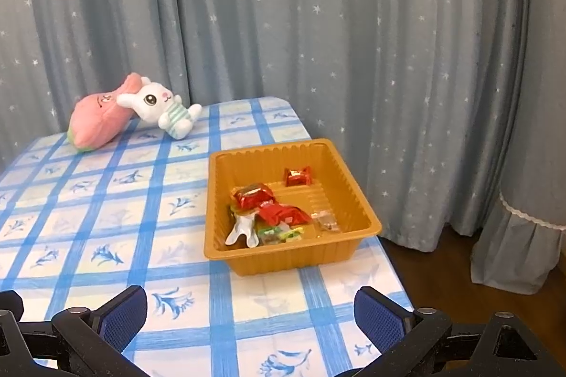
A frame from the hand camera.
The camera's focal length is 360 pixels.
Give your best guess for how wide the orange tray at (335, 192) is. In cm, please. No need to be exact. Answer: About 21 cm
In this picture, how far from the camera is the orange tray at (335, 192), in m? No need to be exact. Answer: About 0.55 m
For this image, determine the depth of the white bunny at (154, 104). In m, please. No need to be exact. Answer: About 0.77 m
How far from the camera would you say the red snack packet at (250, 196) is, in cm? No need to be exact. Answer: About 57 cm
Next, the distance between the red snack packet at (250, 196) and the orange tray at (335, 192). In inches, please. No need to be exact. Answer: About 5 in
